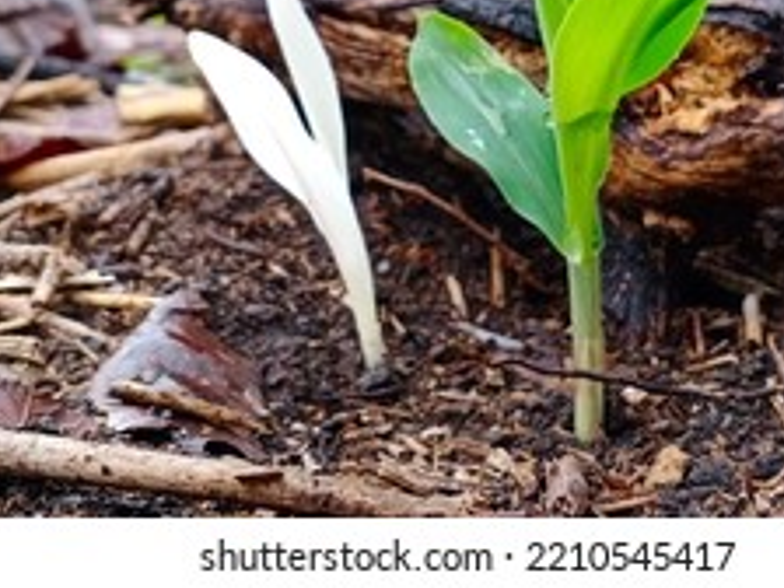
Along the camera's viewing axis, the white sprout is 530mm out.
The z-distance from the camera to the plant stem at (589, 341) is 516mm.
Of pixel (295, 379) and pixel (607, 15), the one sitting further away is pixel (295, 379).
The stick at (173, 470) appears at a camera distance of 480mm.
